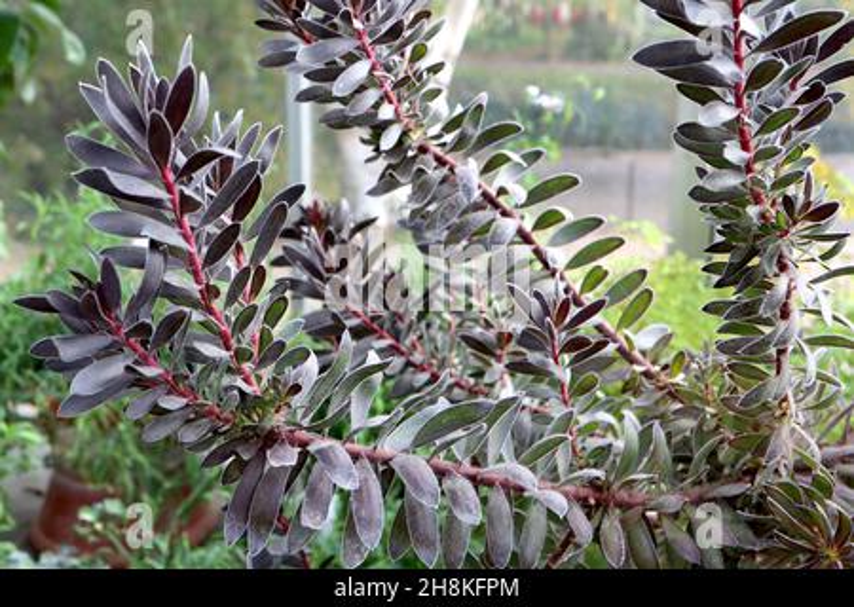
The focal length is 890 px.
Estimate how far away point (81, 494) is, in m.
1.11
